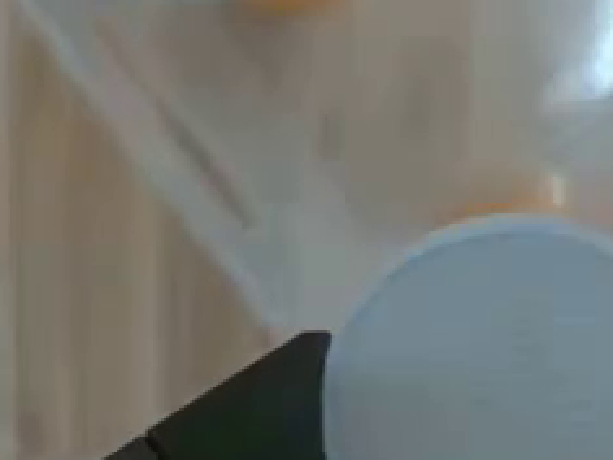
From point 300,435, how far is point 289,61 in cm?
16.7

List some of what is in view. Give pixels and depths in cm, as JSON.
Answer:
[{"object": "white cap", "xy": [520, 406], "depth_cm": 9.3}]

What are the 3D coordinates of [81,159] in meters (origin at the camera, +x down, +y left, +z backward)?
(-0.021, 0.064, -0.258)

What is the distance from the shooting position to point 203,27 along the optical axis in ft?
0.804

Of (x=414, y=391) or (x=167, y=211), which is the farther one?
(x=167, y=211)

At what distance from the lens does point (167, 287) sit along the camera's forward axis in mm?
259

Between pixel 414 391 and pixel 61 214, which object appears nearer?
pixel 414 391

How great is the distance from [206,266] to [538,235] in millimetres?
175

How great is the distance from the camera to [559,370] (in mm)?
91

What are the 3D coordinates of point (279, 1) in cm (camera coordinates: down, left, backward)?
(-6.3, 0.7, -23.5)

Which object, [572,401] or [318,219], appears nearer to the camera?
[572,401]

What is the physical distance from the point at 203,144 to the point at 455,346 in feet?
0.549

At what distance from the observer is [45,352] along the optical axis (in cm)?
26.9

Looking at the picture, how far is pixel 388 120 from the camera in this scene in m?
0.238

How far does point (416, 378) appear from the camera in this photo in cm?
9.5

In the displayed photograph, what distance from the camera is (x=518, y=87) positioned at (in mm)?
230

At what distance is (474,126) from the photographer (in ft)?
0.767

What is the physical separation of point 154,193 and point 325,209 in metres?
0.051
